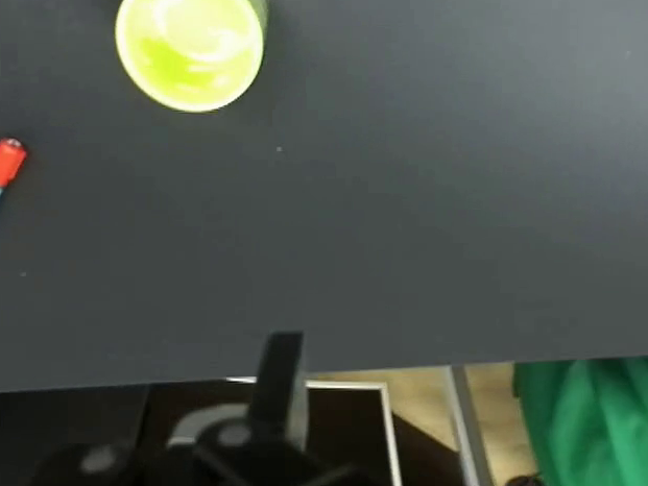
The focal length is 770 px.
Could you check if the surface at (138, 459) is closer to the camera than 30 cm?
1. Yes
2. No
1. Yes

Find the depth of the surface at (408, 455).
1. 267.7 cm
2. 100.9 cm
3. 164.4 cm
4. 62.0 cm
3. 164.4 cm

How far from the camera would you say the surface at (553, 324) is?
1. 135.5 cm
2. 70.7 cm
2. 70.7 cm

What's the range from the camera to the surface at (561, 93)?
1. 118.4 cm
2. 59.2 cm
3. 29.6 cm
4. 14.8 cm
2. 59.2 cm

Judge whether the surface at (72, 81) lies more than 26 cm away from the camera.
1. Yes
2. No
1. Yes

